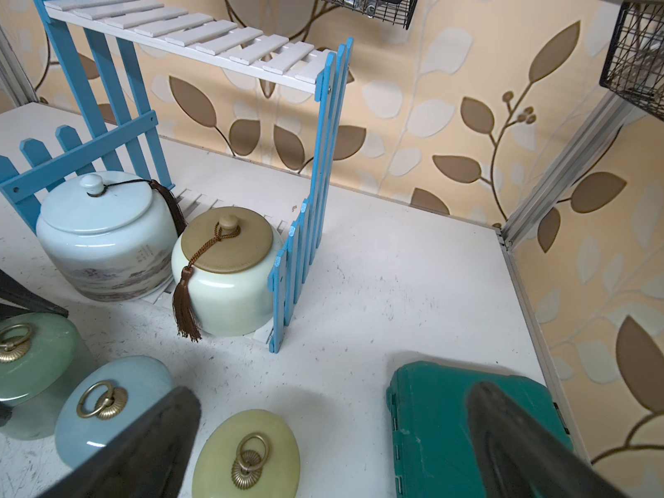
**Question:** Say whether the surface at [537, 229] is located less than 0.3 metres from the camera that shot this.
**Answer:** No.

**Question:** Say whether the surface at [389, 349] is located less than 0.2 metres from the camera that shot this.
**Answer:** No.

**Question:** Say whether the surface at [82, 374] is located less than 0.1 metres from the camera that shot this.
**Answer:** No.

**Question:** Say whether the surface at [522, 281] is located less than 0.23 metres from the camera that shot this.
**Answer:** No.

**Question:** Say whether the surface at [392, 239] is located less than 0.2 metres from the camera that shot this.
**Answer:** No.

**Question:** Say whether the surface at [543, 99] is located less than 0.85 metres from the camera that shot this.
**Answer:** Yes.

